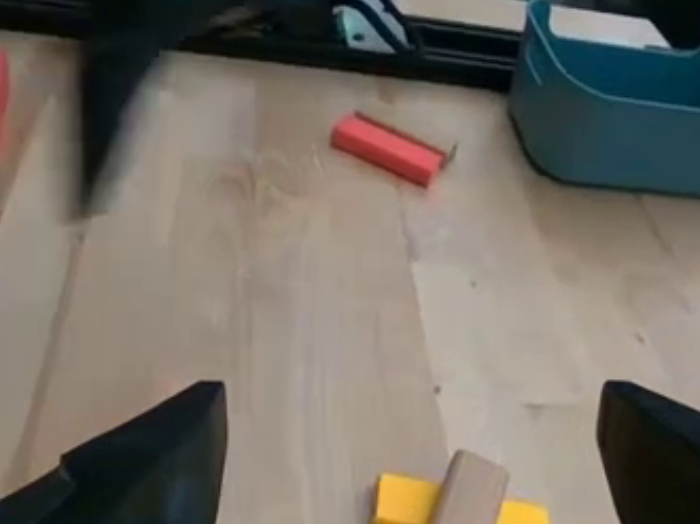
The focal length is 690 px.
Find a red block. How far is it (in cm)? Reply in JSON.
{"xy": [363, 138], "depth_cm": 46.7}
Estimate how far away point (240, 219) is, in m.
0.412
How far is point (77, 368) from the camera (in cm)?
32.3
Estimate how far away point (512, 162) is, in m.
0.506
